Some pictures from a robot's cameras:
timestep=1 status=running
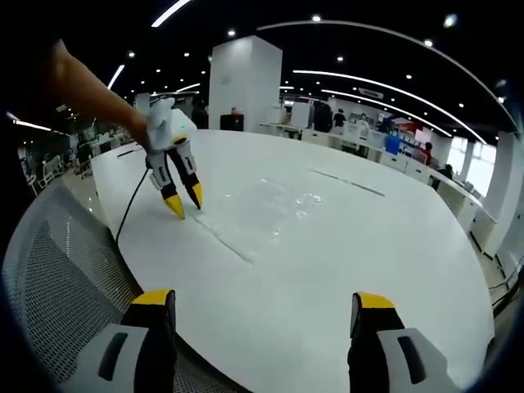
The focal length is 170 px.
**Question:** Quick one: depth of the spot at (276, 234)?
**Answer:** ~27.9 centimetres

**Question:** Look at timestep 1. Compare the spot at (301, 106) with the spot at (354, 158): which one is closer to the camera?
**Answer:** the spot at (354, 158)

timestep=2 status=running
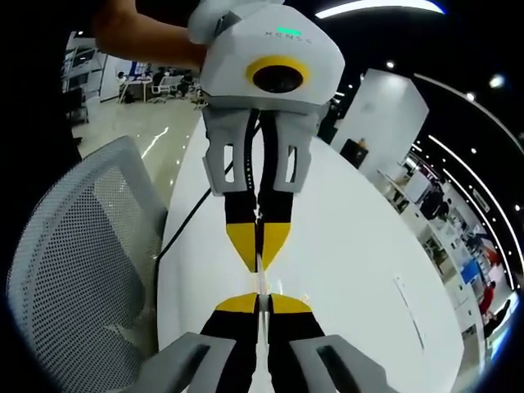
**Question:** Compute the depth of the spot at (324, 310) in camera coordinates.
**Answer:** ~25.1 centimetres

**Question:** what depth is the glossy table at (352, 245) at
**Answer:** ~42.3 centimetres

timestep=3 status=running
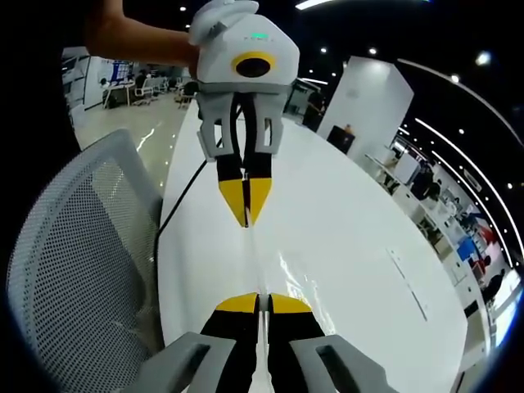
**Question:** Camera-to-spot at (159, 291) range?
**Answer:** ~18.0 centimetres

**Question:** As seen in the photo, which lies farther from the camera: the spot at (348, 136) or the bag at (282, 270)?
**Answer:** the spot at (348, 136)

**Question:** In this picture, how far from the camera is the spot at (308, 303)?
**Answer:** ~24.0 centimetres

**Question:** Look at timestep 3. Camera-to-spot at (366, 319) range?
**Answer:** ~23.4 centimetres

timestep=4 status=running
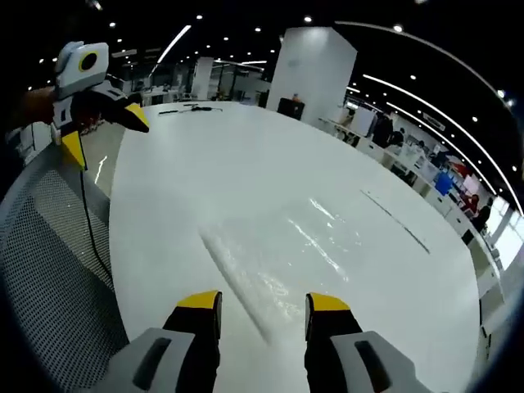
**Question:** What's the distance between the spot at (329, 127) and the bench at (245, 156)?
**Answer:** ~256.5 centimetres

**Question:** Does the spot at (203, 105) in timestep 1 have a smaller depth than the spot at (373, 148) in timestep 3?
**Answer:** no

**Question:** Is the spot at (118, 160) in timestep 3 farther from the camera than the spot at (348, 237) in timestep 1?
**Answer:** no

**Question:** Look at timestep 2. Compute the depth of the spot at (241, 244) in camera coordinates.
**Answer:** ~13.5 centimetres

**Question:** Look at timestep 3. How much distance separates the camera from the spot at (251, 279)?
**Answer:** ~24.6 centimetres

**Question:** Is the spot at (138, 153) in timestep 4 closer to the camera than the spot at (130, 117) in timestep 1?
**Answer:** no

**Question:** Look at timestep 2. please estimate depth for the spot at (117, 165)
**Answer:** ~18.1 centimetres

